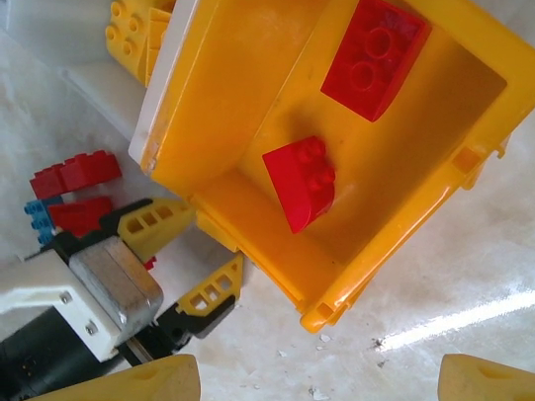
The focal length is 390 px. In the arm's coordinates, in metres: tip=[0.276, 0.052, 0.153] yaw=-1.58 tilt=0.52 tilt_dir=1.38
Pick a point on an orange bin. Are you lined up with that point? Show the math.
Orange bin: pixel (242, 98)
Spot straight below the gripper: (447, 209)
Offset right in the picture ≈ -0.105 m
Offset up in the picture ≈ 0.057 m
Picture right, in the arm's axes = (cos(yaw), sin(yaw)) = (cos(-1.58), sin(-1.58)) = (-0.009, -1.000)
Picture up, in the arm's axes = (-sin(yaw), cos(yaw)) = (1.000, -0.009)
Move = offset right * picture right + offset up * picture up = -0.105 * (-0.009, -1.000) + 0.057 * (1.000, -0.009) = (0.058, 0.104) m
New position = tip + move = (0.276, 0.052) + (0.058, 0.104) = (0.334, 0.156) m
Distance to move = sqrt(0.058^2 + 0.104^2) = 0.119 m
Lined up (within 0.02 m)? 0.119 >= 0.02, so no
